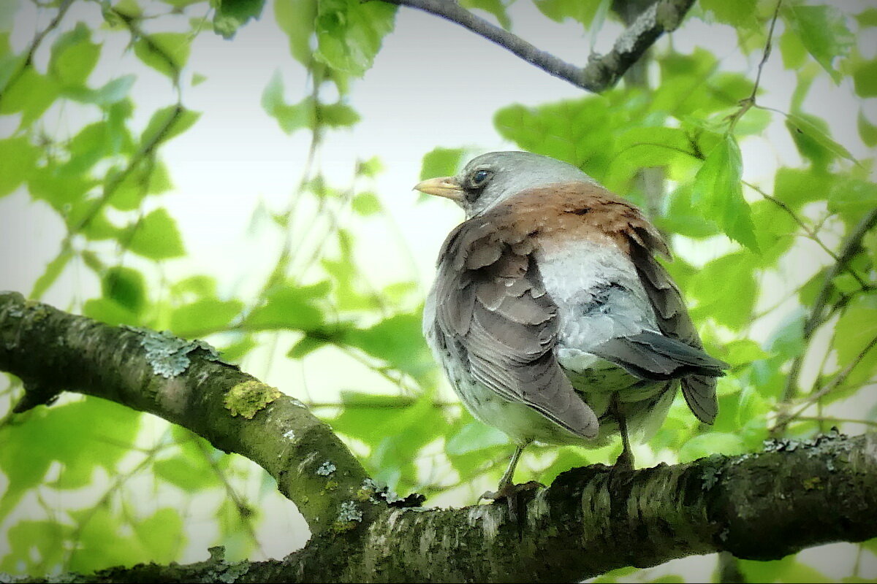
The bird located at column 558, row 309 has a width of 11.2 centimeters.
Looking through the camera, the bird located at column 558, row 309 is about 43.5 centimeters away.
